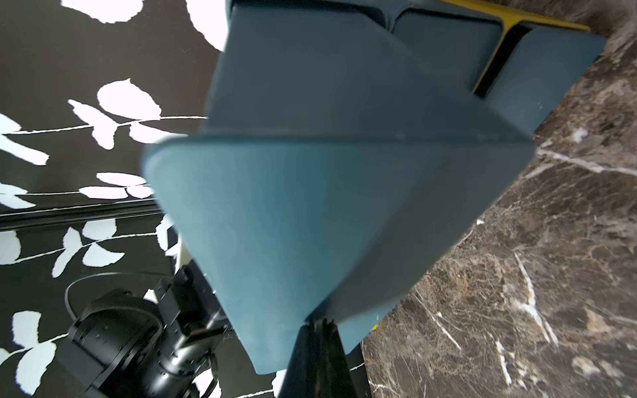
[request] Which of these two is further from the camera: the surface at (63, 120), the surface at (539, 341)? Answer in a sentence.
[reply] The surface at (63, 120) is deeper.
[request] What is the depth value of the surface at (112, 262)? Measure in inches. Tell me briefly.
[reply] Roughly 23.3 in.
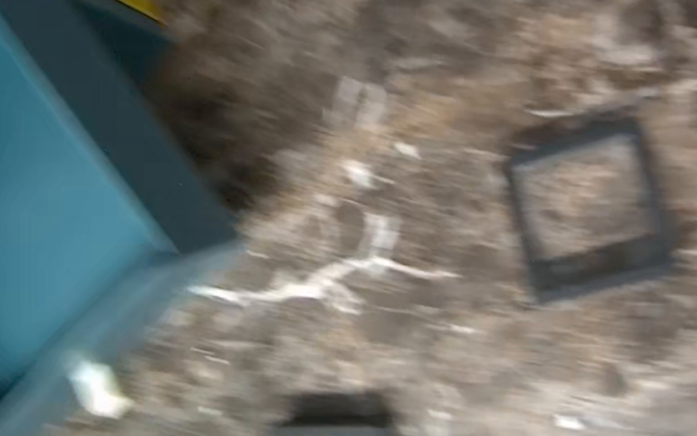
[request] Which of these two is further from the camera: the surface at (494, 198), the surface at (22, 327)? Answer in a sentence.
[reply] The surface at (22, 327) is deeper.
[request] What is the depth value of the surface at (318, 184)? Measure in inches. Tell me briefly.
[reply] Roughly 13.0 in.
